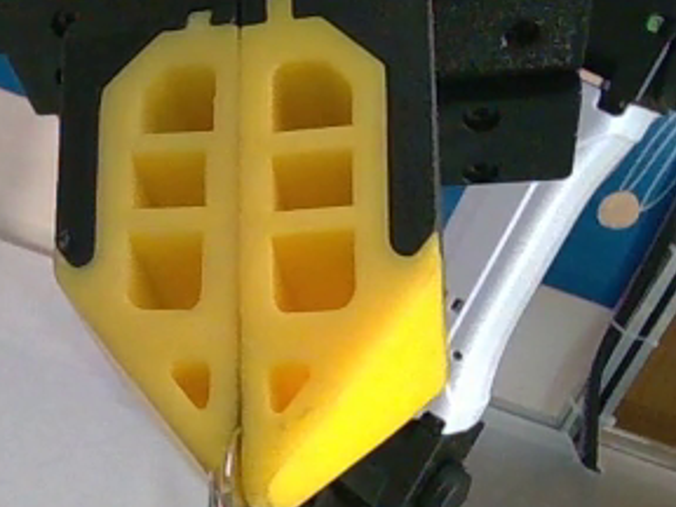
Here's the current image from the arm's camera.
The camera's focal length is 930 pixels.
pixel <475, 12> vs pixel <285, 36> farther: Pixel <475, 12>
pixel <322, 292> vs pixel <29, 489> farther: Pixel <29, 489>
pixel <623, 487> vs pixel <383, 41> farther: Pixel <623, 487>
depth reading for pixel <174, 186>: 4.9 inches
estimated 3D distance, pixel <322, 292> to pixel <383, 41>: 1.3 inches
